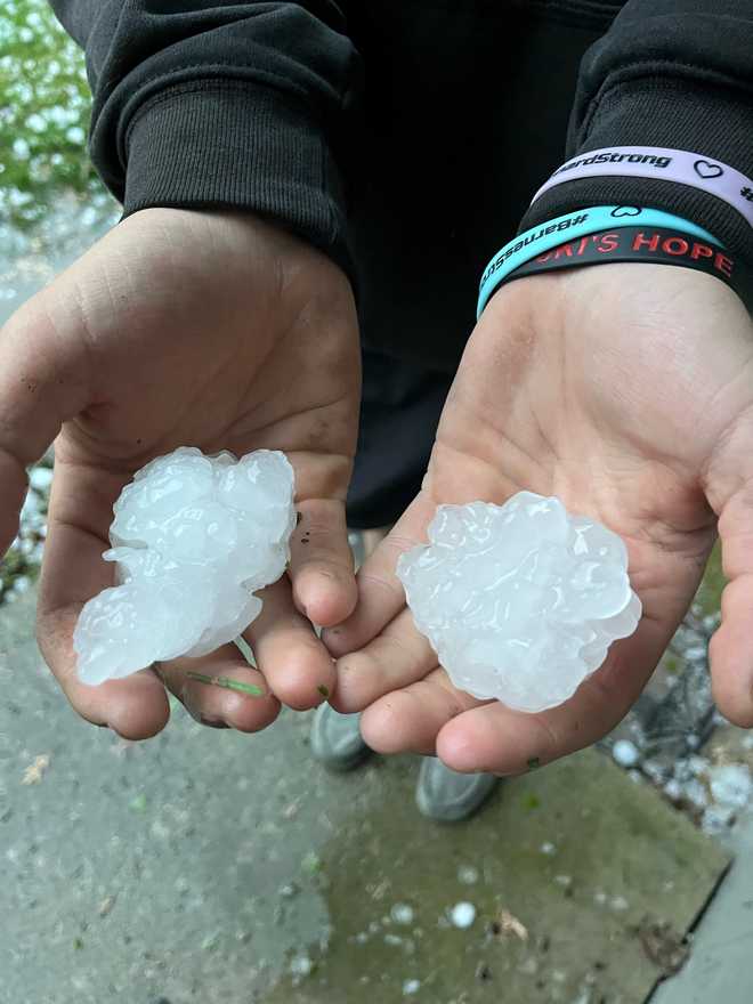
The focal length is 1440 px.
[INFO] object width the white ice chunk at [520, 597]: 2.5 inches
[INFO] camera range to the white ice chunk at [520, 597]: 14.7 inches
